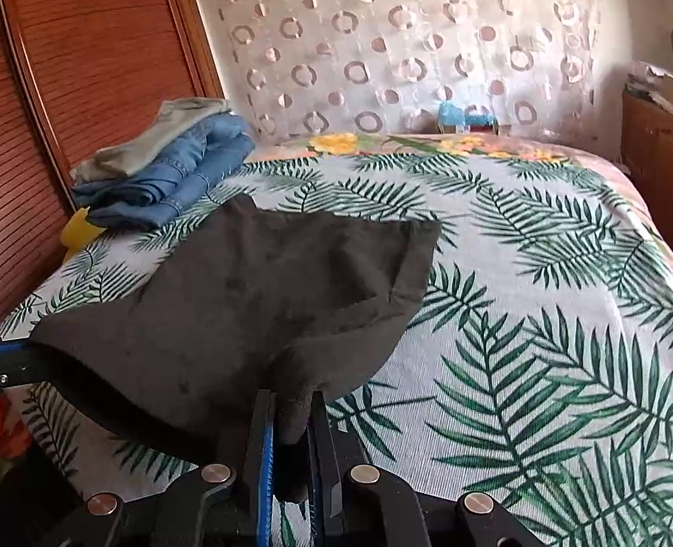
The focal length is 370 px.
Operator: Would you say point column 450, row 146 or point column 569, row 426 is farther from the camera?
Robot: Point column 450, row 146.
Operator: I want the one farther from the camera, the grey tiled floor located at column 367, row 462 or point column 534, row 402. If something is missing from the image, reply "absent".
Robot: absent
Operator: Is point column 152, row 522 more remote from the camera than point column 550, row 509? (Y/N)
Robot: N.
